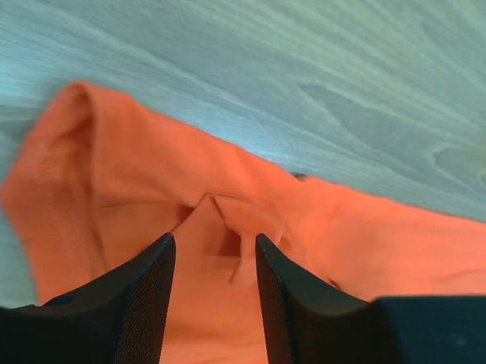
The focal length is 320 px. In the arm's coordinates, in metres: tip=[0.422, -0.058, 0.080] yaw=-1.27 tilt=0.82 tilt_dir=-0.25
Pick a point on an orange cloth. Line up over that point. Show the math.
Orange cloth: at (109, 175)
Where the gripper would land: (177, 217)
Gap right in the picture ≈ -0.037 m
Gap up in the picture ≈ 0.028 m
Picture right, in the arm's axes = (cos(yaw), sin(yaw)) = (cos(-1.27), sin(-1.27)) = (0.296, -0.955)
Picture up, in the arm's axes = (-sin(yaw), cos(yaw)) = (0.955, 0.296)
Move = gap right * picture right + gap up * picture up = -0.037 * (0.296, -0.955) + 0.028 * (0.955, 0.296) = (0.016, 0.044) m
New position = tip + move = (0.422, -0.058) + (0.016, 0.044) = (0.438, -0.014) m
Distance to move = sqrt(0.016^2 + 0.044^2) = 0.047 m
Already lined up (within 0.02 m)? 0.047 >= 0.02, so no
